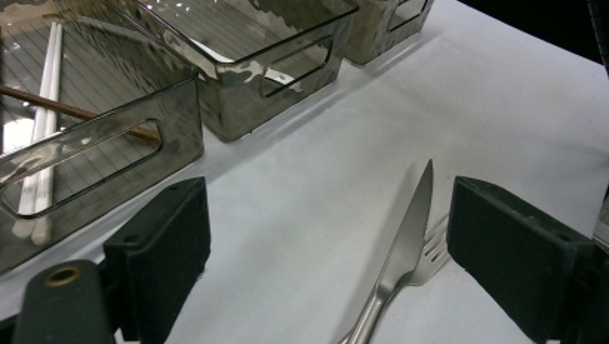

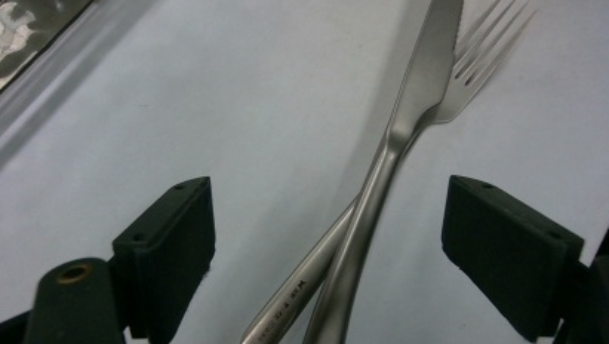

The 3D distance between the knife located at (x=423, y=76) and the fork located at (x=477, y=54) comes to 4.3 cm.
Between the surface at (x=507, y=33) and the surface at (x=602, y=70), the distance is 5.1 cm.
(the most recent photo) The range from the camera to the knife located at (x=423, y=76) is 14.6 cm.
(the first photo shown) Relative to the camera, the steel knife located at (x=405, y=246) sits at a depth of 21.7 cm.
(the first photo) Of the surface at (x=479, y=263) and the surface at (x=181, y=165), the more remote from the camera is the surface at (x=181, y=165).
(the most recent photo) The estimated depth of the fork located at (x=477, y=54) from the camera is 16.4 cm.
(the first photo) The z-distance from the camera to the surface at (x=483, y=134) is 32.4 cm.
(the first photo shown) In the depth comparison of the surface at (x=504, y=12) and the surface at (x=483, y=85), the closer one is the surface at (x=483, y=85).
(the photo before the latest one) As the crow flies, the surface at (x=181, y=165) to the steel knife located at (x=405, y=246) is 17.0 cm.
